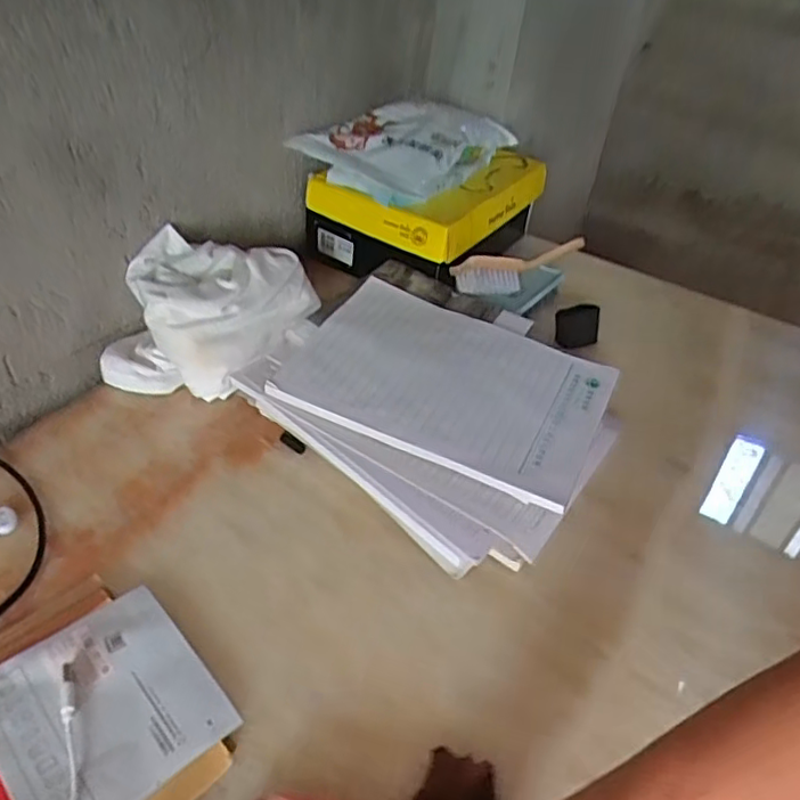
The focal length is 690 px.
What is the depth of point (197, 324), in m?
0.590
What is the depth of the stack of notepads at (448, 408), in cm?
61.5
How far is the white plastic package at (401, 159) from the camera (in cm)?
77.6
